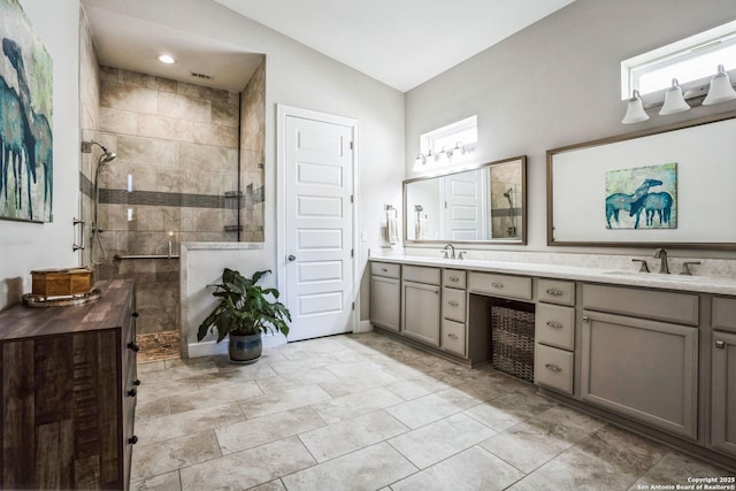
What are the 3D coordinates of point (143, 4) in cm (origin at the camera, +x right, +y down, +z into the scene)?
(-194, -208, 313)

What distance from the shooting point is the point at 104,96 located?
392 centimetres

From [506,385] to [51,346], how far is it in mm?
2699

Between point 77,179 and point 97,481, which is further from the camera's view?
point 77,179

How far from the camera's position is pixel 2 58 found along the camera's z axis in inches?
50.6

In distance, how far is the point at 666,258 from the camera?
2.35 m

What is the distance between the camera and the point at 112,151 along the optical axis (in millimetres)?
3549

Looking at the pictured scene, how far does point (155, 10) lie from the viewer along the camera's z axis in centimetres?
318

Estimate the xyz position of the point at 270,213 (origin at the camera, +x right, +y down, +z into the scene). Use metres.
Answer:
(-0.99, -0.33, 3.70)

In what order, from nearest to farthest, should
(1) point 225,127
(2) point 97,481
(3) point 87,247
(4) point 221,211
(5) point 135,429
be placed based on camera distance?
(2) point 97,481
(5) point 135,429
(3) point 87,247
(4) point 221,211
(1) point 225,127

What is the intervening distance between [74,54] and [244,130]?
2031 millimetres

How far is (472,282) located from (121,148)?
359 cm

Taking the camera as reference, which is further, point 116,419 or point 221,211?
point 221,211

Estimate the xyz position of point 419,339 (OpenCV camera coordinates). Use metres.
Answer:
(0.50, 0.92, 3.55)

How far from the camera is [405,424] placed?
2154 millimetres

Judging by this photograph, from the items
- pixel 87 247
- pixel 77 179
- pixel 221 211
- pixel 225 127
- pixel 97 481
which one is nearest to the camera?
pixel 97 481

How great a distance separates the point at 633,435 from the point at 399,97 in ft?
13.3

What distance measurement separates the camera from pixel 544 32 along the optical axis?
3.11 metres

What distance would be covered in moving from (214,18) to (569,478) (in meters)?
4.35

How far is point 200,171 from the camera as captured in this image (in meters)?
4.01

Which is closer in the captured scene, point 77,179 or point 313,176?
point 77,179

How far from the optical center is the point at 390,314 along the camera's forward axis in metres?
3.96

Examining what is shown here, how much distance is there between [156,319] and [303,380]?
231cm
